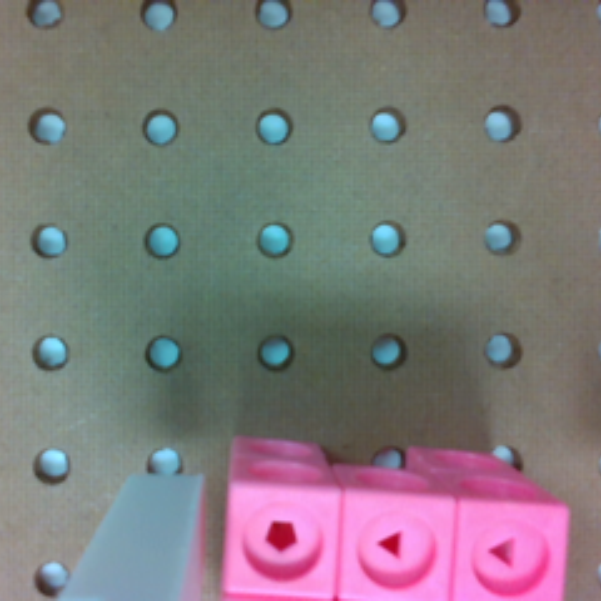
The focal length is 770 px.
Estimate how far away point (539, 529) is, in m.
0.134
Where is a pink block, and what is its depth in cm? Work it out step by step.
Position in the image: (396, 514)
Opposite edges: (341, 533), (454, 533)
Span in the image = 454 - 341 = 113 px
Actual span ≈ 1.9 cm
Distance = focal length × actual span / span in the image = 770 × 1.9 / 113 = 12.9 cm
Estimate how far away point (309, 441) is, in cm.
17.2
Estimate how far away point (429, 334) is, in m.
0.173
